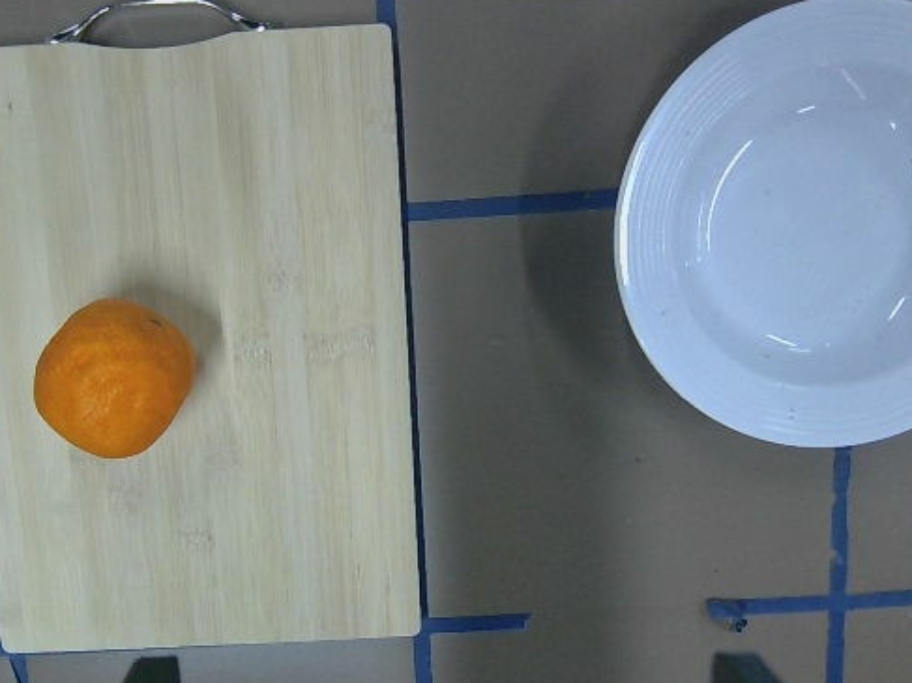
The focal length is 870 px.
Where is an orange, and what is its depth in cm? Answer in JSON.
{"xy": [117, 380], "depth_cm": 41.0}
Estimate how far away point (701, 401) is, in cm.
45.3
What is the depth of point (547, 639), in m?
0.506
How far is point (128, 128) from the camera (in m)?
0.449
